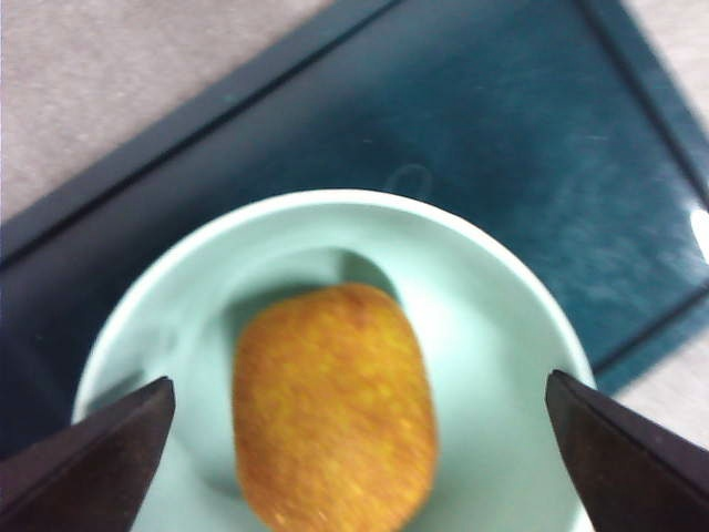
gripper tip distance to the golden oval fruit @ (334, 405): 0.010 meters.
